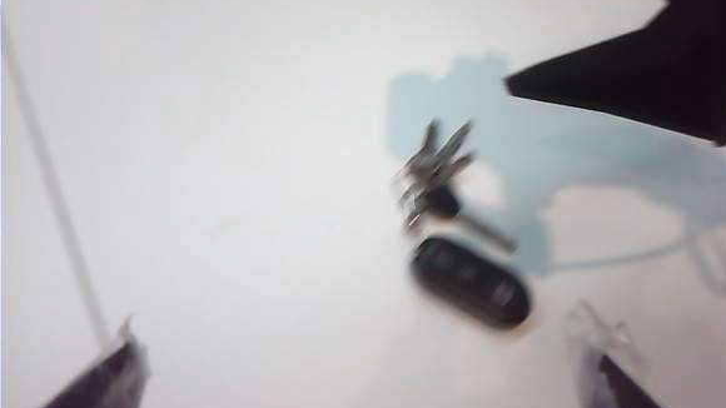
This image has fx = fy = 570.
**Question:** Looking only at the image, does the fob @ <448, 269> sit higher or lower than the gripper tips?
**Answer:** higher

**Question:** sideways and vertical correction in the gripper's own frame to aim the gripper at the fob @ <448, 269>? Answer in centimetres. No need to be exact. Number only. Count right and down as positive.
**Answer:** [3, 13]

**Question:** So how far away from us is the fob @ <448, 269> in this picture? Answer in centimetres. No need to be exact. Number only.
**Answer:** 31

